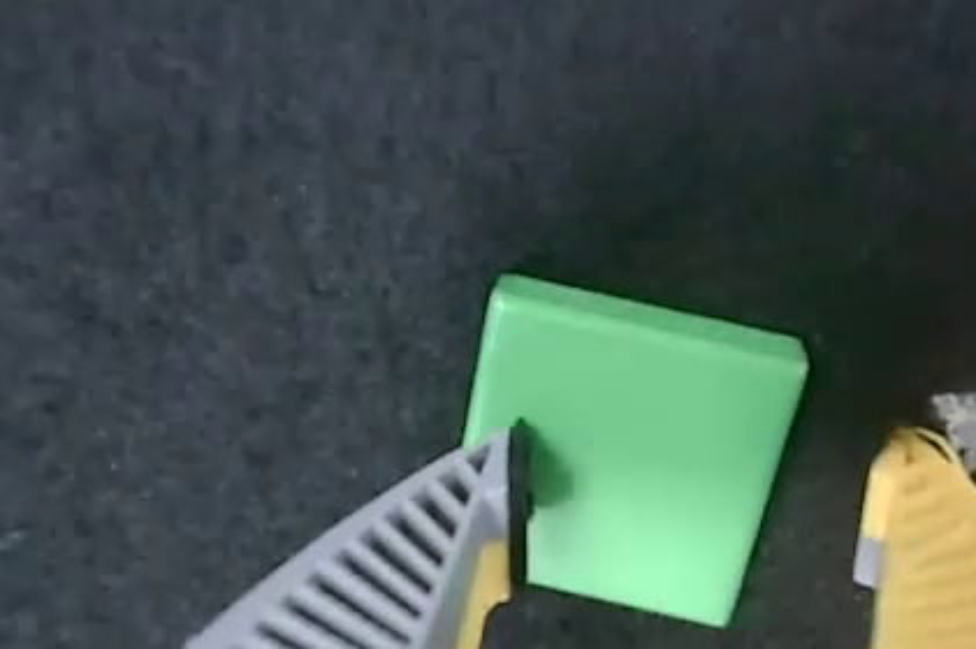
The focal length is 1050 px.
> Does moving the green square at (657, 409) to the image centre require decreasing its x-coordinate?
yes
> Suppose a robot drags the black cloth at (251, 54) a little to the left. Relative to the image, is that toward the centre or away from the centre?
away from the centre
